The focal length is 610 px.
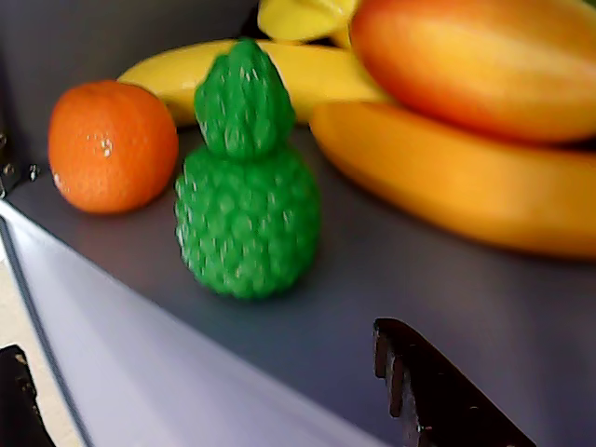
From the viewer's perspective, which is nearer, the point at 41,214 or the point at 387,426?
the point at 387,426

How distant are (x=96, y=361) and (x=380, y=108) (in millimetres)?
175

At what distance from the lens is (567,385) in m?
0.145

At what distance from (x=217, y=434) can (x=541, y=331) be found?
4.46 inches

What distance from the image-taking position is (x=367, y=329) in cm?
16.8

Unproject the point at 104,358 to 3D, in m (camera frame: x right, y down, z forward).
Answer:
(-0.096, 0.062, 0.266)

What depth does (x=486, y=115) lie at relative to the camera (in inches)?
7.35

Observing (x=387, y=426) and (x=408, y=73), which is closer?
(x=387, y=426)

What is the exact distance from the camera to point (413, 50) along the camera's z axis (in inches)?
7.57

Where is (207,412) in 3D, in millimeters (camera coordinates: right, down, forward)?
(-38, 65, 203)

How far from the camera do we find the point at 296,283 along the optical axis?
188mm

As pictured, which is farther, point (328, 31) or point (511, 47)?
point (328, 31)

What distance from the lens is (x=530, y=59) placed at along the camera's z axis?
17.2cm

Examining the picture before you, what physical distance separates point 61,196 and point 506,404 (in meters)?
0.203

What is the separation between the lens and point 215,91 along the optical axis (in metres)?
0.150

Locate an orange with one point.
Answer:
(113, 145)

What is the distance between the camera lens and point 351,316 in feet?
0.567

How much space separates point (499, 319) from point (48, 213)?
18.4cm
